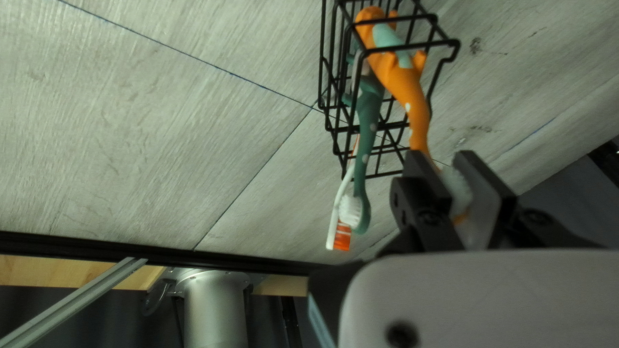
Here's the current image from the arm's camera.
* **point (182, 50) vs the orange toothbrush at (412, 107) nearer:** orange toothbrush at (412, 107)
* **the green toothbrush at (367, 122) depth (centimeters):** 22
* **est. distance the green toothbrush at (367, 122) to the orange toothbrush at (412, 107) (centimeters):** 6
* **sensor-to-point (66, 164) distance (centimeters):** 34
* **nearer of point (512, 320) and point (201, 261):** point (512, 320)
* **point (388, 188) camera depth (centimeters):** 50
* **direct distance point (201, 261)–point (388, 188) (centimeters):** 30
